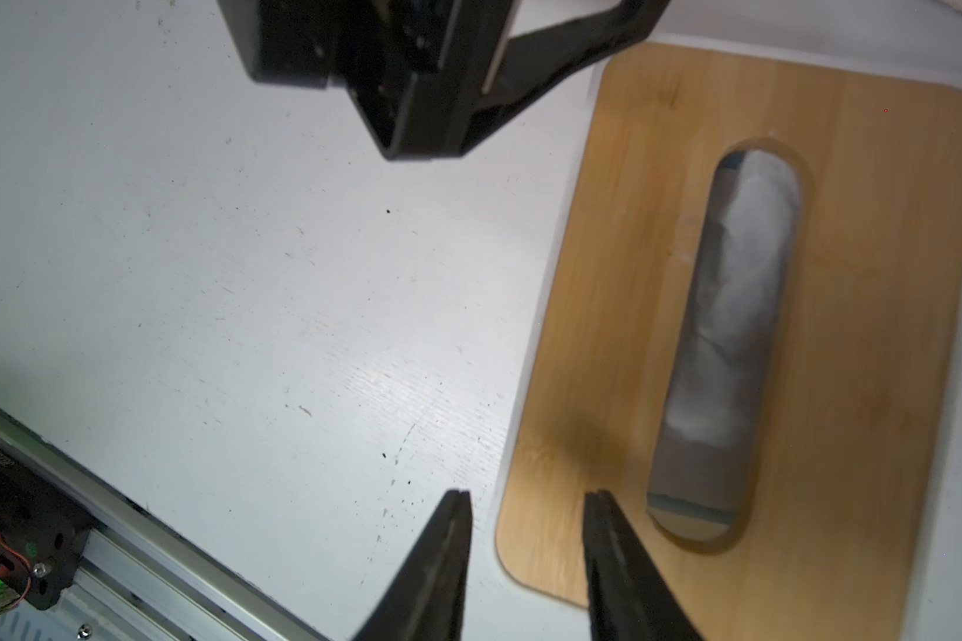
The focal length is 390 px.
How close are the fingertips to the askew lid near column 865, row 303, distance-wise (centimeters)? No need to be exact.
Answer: 11 centimeters
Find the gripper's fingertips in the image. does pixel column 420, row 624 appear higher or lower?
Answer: lower
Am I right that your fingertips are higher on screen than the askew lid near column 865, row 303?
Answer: no
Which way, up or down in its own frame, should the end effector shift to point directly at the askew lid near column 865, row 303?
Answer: up
